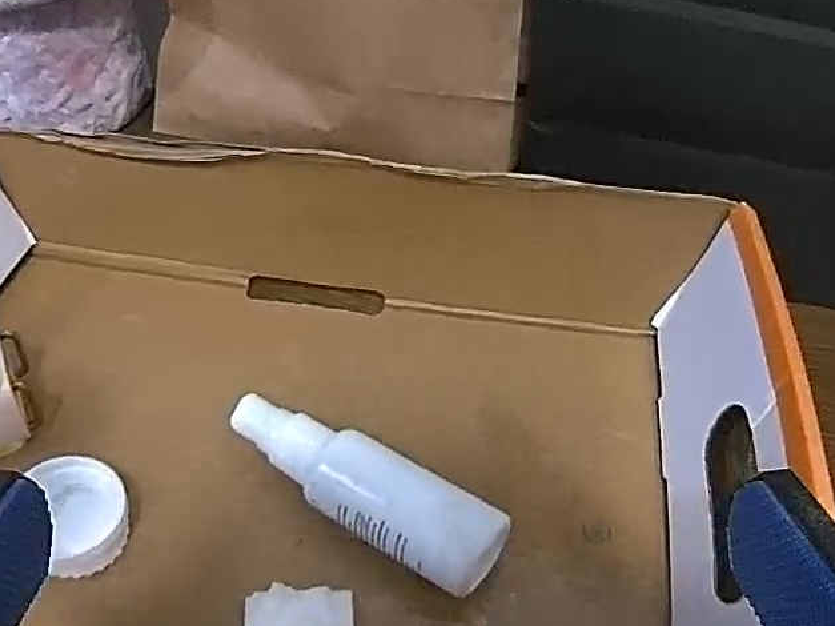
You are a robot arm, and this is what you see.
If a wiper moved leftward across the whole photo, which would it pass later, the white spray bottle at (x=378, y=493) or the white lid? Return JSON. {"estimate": "the white lid"}
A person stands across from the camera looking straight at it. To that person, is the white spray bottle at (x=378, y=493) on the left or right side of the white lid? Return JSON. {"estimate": "left"}
